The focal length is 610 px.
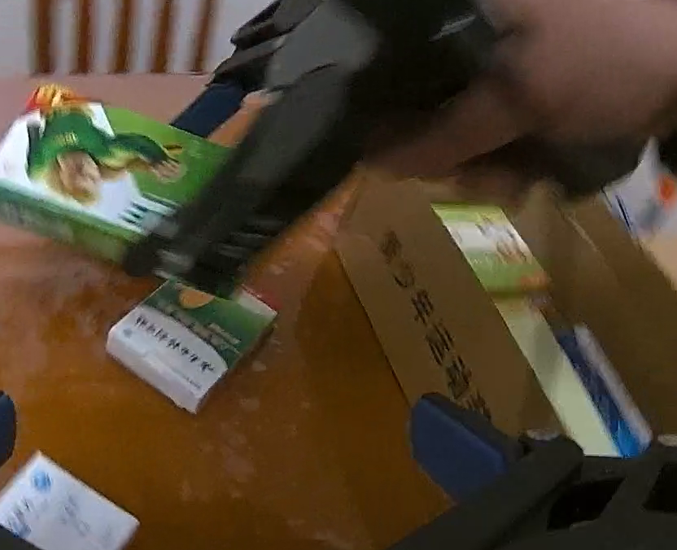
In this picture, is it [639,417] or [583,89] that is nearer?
[583,89]

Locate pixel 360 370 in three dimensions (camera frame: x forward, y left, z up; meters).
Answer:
(0.414, -0.016, -0.065)

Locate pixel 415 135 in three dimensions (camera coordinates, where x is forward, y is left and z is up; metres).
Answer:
(0.212, -0.028, 0.049)

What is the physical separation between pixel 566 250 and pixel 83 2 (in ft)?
2.882

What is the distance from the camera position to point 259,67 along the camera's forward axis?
27.3 cm

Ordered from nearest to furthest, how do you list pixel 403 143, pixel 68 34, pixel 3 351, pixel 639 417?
pixel 403 143 < pixel 3 351 < pixel 639 417 < pixel 68 34

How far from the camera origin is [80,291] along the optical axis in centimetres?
37.3

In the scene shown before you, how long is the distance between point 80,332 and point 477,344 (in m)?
0.239

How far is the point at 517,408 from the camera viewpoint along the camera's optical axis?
1.028ft

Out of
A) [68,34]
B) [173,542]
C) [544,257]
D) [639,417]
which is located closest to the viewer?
[173,542]

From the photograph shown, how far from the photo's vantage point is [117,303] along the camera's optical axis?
0.378m

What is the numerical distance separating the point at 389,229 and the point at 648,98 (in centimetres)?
24.1

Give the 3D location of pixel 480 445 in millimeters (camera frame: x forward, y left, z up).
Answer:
(113, -28, -33)

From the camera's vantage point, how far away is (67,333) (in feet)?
1.138

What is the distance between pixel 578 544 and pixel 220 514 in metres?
0.273

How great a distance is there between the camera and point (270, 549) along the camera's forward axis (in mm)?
302

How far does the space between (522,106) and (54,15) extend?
96.9 cm

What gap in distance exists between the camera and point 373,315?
438 millimetres

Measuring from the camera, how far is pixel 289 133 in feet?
0.664

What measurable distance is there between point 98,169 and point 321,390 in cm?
20.1

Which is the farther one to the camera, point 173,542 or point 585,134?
point 173,542

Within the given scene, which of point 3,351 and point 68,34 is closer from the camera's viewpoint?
point 3,351

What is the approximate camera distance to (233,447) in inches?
13.31
